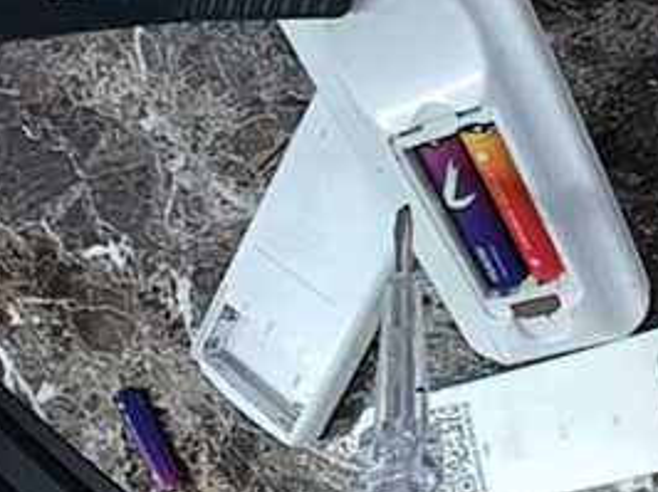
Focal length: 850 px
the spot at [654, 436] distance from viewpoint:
19 centimetres.
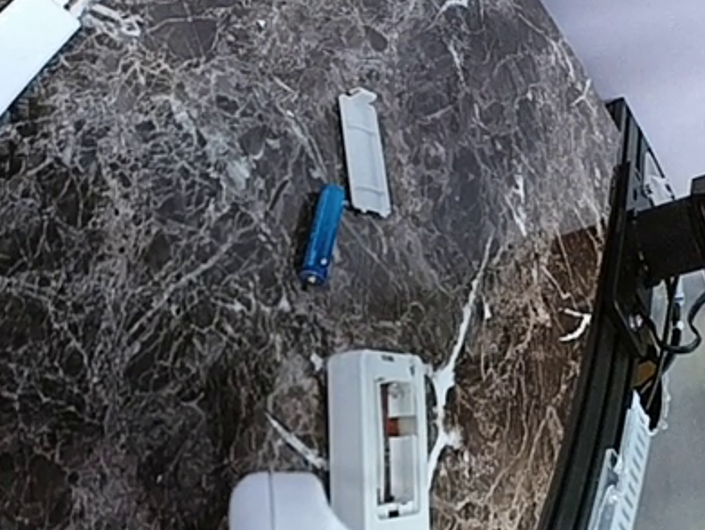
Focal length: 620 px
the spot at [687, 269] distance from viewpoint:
46 centimetres.
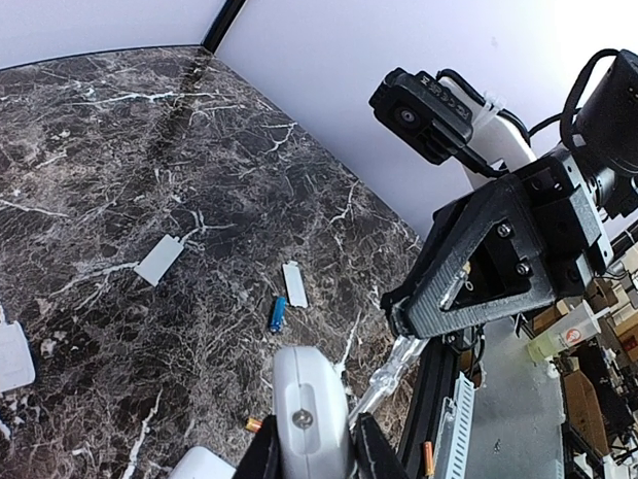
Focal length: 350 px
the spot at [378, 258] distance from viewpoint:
56 centimetres.
